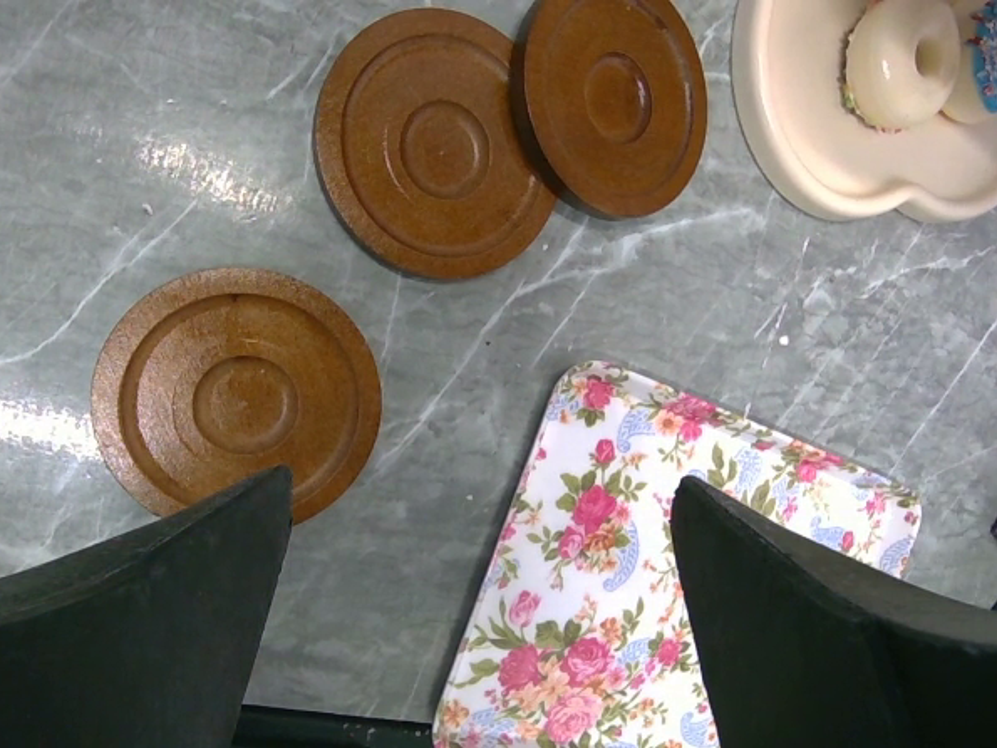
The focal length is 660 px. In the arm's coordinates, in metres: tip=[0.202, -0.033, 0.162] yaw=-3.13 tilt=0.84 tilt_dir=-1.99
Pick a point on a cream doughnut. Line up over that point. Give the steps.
Cream doughnut: pixel (904, 49)
Where the gripper would land: (352, 403)
Offset right in the image: about 0.285 m
Offset up in the image: about 0.179 m
Image right, in the arm's axes = (cos(yaw), sin(yaw)) = (cos(-3.13), sin(-3.13)) = (-1.000, -0.012)
Image up, in the arm's axes = (-sin(yaw), cos(yaw)) = (0.012, -1.000)
Move = offset right * image right + offset up * image up = 0.285 * (-1.000, -0.012) + 0.179 * (0.012, -1.000) = (-0.283, -0.182) m
Target = tip + move = (0.202, -0.033) + (-0.283, -0.182) = (-0.081, -0.215) m
Distance to move = sqrt((-0.283)^2 + (-0.182)^2) = 0.336 m
Lined up to begin with (within 0.02 m)? 0.336 >= 0.02, so no
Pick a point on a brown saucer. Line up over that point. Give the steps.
Brown saucer: pixel (233, 373)
Where the gripper would land: (352, 403)
Offset right in the image: about -0.047 m
Offset up in the image: about 0.014 m
Image right, in the arm's axes = (cos(yaw), sin(yaw)) = (cos(-3.13), sin(-3.13)) = (-1.000, -0.012)
Image up, in the arm's axes = (-sin(yaw), cos(yaw)) = (0.012, -1.000)
Move = offset right * image right + offset up * image up = -0.047 * (-1.000, -0.012) + 0.014 * (0.012, -1.000) = (0.047, -0.013) m
Target = tip + move = (0.202, -0.033) + (0.047, -0.013) = (0.249, -0.046) m
Distance to move = sqrt(0.047^2 + (-0.013)^2) = 0.049 m
Lined up to begin with (within 0.02 m)? 0.049 >= 0.02, so no
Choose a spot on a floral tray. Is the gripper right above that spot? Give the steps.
Floral tray: pixel (577, 675)
Where the gripper would land: (352, 403)
Offset right in the image: about 0.120 m
Offset up in the image: about -0.157 m
Image right, in the arm's axes = (cos(yaw), sin(yaw)) = (cos(-3.13), sin(-3.13)) = (-1.000, -0.012)
Image up, in the arm's axes = (-sin(yaw), cos(yaw)) = (0.012, -1.000)
Move = offset right * image right + offset up * image up = 0.120 * (-1.000, -0.012) + (-0.157) * (0.012, -1.000) = (-0.122, 0.156) m
Target = tip + move = (0.202, -0.033) + (-0.122, 0.156) = (0.080, 0.123) m
Distance to move = sqrt((-0.122)^2 + 0.156^2) = 0.198 m
Lined up (within 0.02 m)? 0.198 >= 0.02, so no
